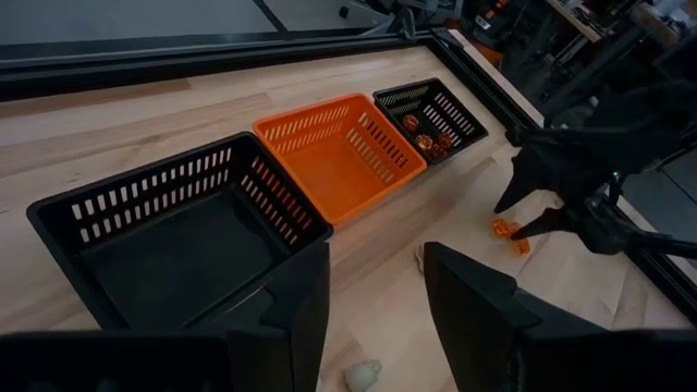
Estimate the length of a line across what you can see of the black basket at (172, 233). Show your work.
Physical size ≈ 15.6 cm
Opposite edges: (69, 278), (306, 198)
Size in the image = sqrt((306 - 69)^2 + (278 - 198)^2) = 250 px
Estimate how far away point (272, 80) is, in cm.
43.0
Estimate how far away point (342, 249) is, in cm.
34.0
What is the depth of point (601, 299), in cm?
48.9
